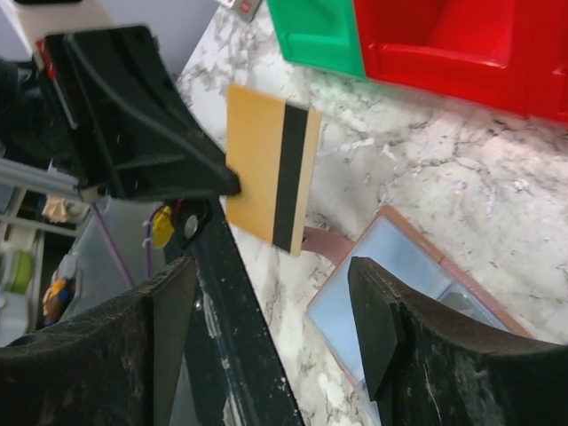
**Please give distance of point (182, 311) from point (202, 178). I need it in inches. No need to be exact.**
4 inches

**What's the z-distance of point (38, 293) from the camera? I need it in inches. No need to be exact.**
85 inches

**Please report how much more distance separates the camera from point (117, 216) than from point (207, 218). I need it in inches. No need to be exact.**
10 inches

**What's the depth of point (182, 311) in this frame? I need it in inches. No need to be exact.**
5 inches

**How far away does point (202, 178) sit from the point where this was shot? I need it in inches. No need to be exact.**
9 inches

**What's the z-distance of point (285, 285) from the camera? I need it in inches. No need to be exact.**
13 inches

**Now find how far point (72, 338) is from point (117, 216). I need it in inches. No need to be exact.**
27 inches

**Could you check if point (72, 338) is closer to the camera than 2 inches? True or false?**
False

